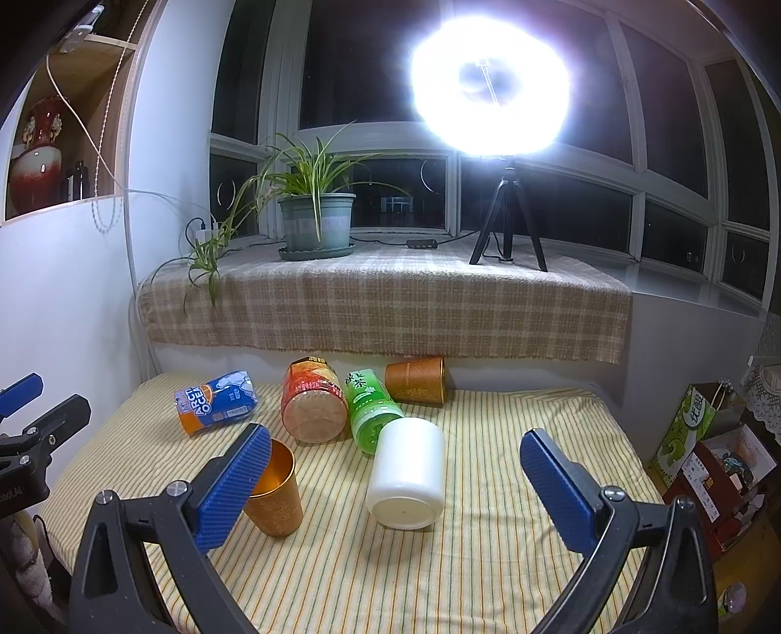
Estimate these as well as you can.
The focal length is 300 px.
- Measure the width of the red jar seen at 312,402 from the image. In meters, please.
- Roughly 0.076 meters
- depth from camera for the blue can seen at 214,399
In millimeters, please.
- Roughly 360 millimeters
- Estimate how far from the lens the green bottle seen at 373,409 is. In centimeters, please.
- Roughly 33.2 centimeters
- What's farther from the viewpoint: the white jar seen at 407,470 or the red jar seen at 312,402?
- The red jar
